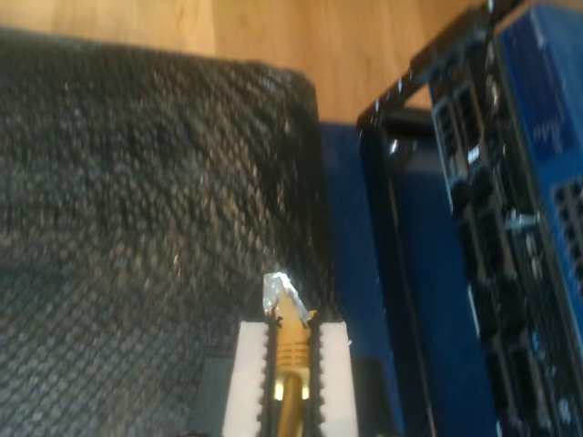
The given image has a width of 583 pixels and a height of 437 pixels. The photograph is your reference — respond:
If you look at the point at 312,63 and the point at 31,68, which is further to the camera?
the point at 312,63

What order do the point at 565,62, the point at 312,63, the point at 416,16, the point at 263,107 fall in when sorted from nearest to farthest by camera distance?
the point at 565,62
the point at 263,107
the point at 312,63
the point at 416,16

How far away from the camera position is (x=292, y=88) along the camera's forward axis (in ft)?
1.85

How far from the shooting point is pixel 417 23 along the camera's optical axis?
211.1 centimetres

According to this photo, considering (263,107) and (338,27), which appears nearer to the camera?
(263,107)

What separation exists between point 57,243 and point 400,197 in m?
0.35

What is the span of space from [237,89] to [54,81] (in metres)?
0.16

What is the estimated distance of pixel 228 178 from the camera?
50.5cm

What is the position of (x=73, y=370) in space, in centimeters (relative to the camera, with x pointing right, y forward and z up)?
(-16.5, 41.0, -11.3)

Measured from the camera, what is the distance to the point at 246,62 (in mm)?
552

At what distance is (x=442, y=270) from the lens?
0.60 meters

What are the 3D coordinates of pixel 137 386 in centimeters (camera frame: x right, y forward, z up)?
(-12.3, 42.6, -13.0)

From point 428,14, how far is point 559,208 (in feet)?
6.41

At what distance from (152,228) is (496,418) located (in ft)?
1.04

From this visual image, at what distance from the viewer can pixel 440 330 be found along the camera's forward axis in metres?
0.60

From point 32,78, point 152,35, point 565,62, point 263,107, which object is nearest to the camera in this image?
point 565,62

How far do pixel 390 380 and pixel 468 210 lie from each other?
209mm

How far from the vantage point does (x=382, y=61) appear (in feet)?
6.43

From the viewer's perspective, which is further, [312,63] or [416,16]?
[416,16]

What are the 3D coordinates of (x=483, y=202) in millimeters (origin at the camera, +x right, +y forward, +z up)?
(149, 450, 11)

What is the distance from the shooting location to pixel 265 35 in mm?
1763

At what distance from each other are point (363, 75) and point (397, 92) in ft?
4.43

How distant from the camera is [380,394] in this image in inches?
7.89
